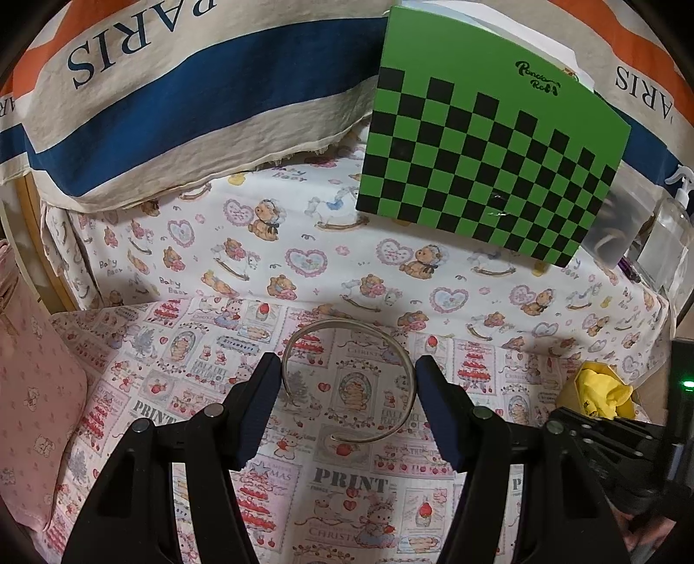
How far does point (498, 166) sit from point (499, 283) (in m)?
0.118

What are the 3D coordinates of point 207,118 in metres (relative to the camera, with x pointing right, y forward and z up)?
(-0.096, 0.140, 0.120)

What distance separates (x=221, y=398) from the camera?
0.196 m

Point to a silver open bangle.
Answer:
(404, 360)

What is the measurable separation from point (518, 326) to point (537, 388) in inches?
3.37

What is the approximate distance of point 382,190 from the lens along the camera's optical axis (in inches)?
6.02

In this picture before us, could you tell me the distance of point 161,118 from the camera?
0.126 metres

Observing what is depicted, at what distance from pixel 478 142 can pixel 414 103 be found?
42 mm

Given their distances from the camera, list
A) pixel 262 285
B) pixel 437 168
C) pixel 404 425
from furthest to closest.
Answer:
pixel 262 285 → pixel 404 425 → pixel 437 168

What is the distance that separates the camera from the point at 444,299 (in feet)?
0.770

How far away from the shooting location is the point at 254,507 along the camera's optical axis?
131 mm

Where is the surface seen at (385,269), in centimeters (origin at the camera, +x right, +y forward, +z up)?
(3.4, 22.3, 1.7)

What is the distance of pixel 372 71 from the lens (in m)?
0.171

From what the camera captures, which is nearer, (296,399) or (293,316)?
(296,399)

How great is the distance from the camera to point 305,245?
0.711ft

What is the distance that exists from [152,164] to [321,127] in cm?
14.0

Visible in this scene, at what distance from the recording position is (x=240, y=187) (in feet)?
0.621

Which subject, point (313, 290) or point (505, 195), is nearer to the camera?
point (505, 195)
